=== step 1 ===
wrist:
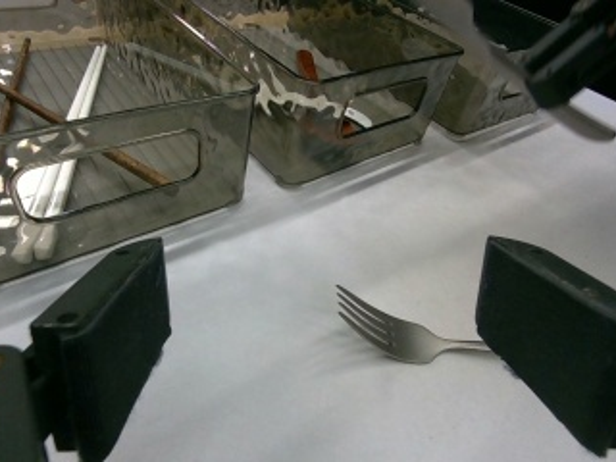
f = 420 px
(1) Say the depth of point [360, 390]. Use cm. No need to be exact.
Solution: ~19 cm
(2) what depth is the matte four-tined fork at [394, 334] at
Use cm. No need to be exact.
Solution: ~21 cm
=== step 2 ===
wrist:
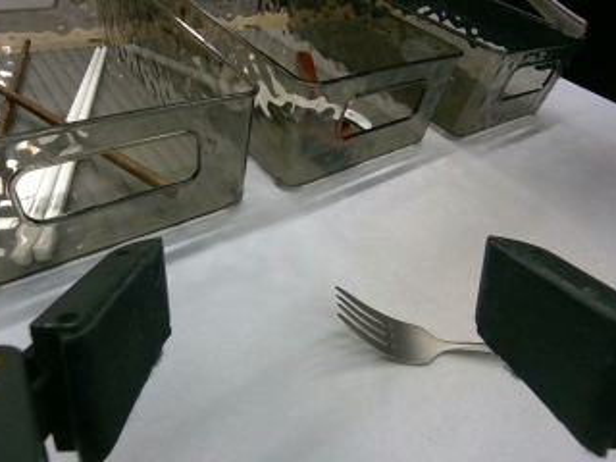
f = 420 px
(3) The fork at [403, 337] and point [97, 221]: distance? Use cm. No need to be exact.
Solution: ~16 cm
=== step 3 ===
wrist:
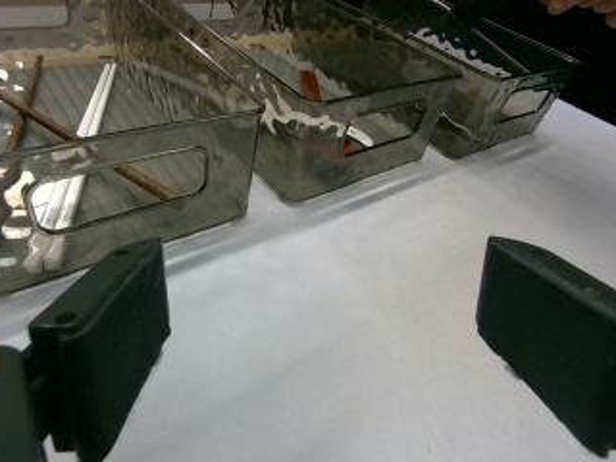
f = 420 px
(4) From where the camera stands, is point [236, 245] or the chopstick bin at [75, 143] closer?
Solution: The chopstick bin at [75, 143]
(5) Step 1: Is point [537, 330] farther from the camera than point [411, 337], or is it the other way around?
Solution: Point [411, 337]
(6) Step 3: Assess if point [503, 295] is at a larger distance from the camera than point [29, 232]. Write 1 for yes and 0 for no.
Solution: 0
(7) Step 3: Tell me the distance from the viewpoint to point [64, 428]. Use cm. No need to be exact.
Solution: ~6 cm
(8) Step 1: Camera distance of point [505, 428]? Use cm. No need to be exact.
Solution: ~19 cm
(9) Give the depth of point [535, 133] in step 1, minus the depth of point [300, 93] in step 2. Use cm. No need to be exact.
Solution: 18 cm
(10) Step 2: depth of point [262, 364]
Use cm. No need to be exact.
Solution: ~19 cm
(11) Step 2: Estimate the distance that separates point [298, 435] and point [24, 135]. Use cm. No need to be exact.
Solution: ~16 cm
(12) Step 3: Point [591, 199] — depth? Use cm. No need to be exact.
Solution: ~38 cm
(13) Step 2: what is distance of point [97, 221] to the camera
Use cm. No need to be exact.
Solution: ~20 cm
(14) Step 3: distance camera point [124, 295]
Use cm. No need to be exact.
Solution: ~7 cm
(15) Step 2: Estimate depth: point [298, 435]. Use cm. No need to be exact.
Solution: ~17 cm
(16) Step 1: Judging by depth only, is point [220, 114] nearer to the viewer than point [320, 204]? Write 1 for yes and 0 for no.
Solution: 1
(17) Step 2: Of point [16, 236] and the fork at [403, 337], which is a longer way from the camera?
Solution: The fork at [403, 337]
